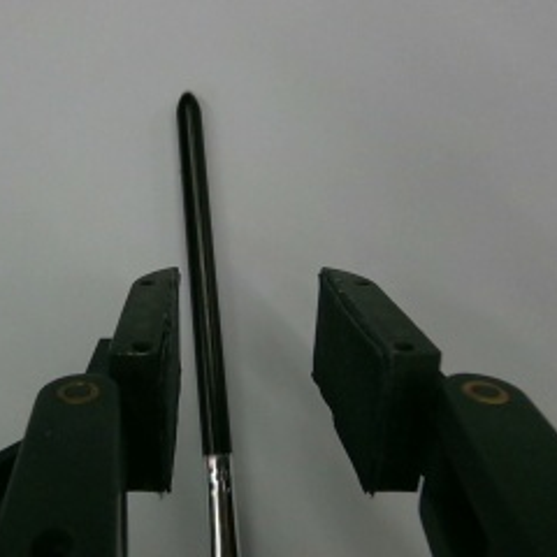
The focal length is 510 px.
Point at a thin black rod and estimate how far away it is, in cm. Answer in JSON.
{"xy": [214, 423], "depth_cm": 12.7}
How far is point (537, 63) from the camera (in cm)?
15.4
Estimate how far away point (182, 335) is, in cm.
13.7
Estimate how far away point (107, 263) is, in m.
0.14
